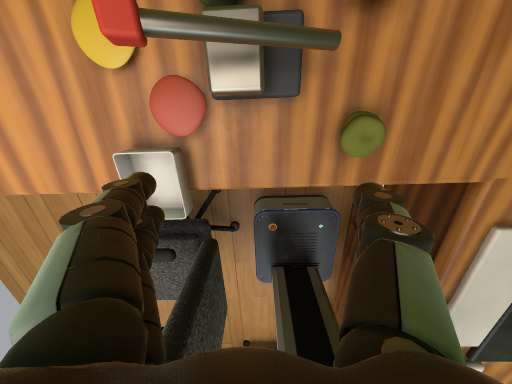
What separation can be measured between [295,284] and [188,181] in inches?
34.58

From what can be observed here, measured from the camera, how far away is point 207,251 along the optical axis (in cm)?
65.7

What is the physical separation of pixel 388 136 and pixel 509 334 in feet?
2.657

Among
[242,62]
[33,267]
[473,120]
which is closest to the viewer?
[242,62]

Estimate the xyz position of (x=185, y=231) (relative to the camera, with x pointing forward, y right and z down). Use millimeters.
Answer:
(806, -309, 173)

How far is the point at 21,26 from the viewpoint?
1.038ft

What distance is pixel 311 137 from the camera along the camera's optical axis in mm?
381

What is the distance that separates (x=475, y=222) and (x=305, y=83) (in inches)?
21.34

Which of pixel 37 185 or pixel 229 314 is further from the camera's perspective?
pixel 229 314

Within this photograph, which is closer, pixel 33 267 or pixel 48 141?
pixel 48 141

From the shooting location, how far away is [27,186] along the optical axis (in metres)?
0.436

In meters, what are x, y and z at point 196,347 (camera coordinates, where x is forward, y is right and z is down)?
(0.467, -0.151, 0.396)

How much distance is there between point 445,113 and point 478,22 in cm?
13.9

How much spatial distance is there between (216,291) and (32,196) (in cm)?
156.9

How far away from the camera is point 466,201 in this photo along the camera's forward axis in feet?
1.514

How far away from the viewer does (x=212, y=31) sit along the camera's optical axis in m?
0.192

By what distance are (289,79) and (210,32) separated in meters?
0.164

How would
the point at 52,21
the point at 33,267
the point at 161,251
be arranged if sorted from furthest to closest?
the point at 33,267, the point at 161,251, the point at 52,21

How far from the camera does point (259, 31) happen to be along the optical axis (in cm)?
20.5

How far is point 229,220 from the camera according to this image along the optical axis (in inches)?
52.36

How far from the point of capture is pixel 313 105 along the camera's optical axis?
1.173ft

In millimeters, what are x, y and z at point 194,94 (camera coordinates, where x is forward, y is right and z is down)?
(344, -115, -182)

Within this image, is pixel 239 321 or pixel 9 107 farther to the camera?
pixel 239 321
